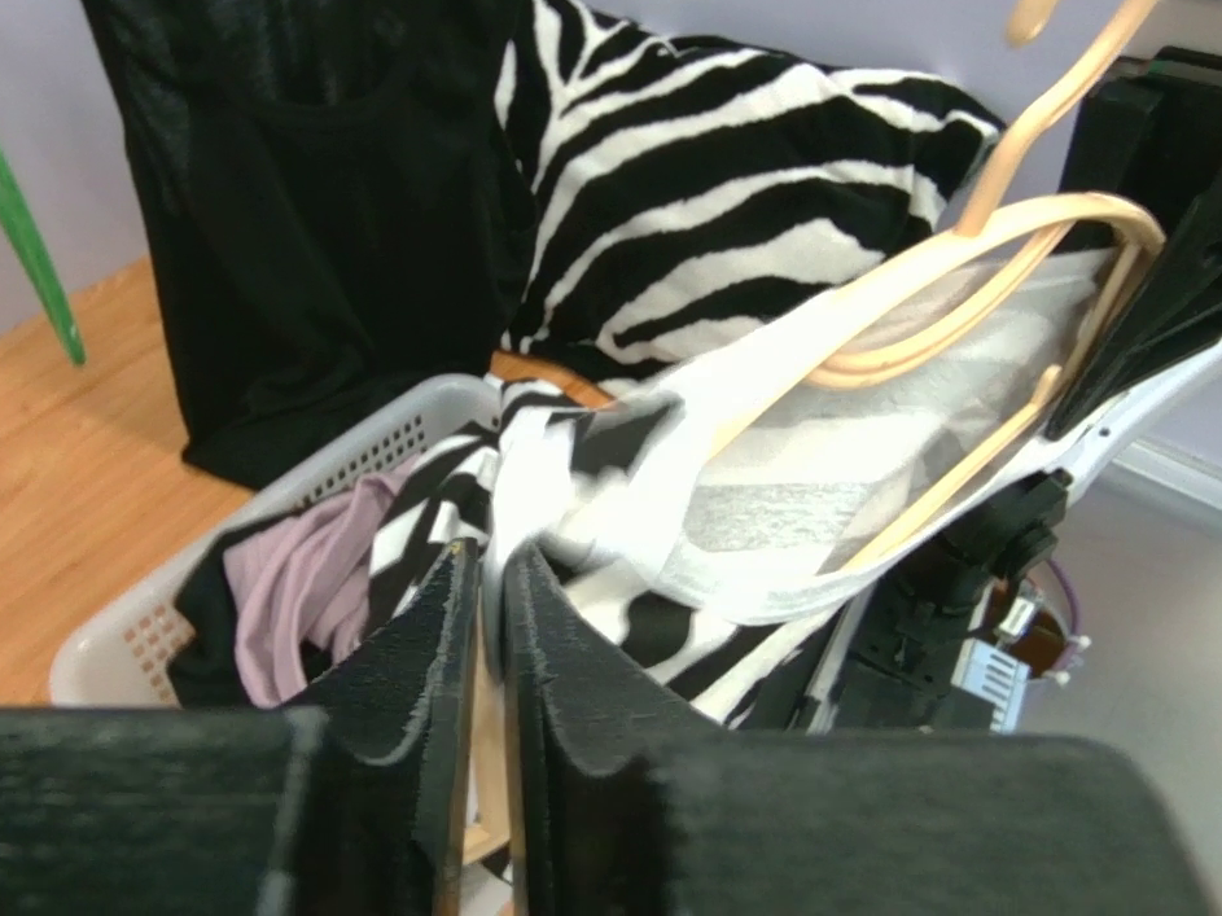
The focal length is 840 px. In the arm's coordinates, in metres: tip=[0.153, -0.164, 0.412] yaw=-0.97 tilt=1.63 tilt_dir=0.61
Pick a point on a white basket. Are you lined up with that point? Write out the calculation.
White basket: pixel (117, 652)
Where the gripper would land if lowered vertically: below the image
Gap right in the image ≈ -0.195 m
Gap up in the image ≈ 0.152 m
Image right, in the arm's axes = (cos(yaw), sin(yaw)) = (cos(-0.97), sin(-0.97)) = (0.565, -0.825)
Image up, in the arm's axes = (-sin(yaw), cos(yaw)) = (0.825, 0.565)
Move = gap right * image right + gap up * image up = -0.195 * (0.565, -0.825) + 0.152 * (0.825, 0.565) = (0.015, 0.247) m
New position = tip + move = (0.153, -0.164) + (0.015, 0.247) = (0.168, 0.083) m
Length of the move = sqrt(0.015^2 + 0.247^2) = 0.247 m
Lined up (within 0.02 m)? 0.247 >= 0.02, so no
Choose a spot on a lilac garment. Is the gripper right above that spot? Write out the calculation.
Lilac garment: pixel (296, 570)
Where the gripper would land if lowered vertically: below the image
Gap right in the image ≈ -0.094 m
Gap up in the image ≈ 0.180 m
Image right, in the arm's axes = (cos(yaw), sin(yaw)) = (cos(-0.97), sin(-0.97)) = (0.565, -0.825)
Image up, in the arm's axes = (-sin(yaw), cos(yaw)) = (0.825, 0.565)
Move = gap right * image right + gap up * image up = -0.094 * (0.565, -0.825) + 0.180 * (0.825, 0.565) = (0.095, 0.179) m
New position = tip + move = (0.153, -0.164) + (0.095, 0.179) = (0.248, 0.015) m
Length of the move = sqrt(0.095^2 + 0.179^2) = 0.203 m
Lined up (within 0.02 m)? 0.203 >= 0.02, so no
